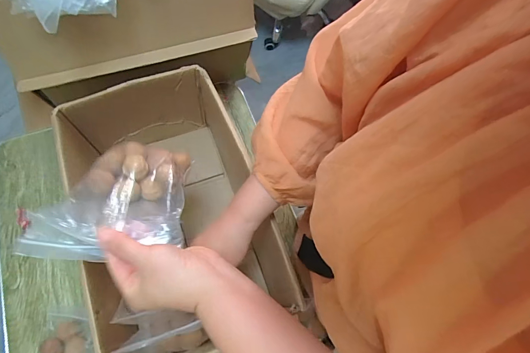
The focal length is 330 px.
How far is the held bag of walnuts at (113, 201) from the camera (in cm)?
38.9
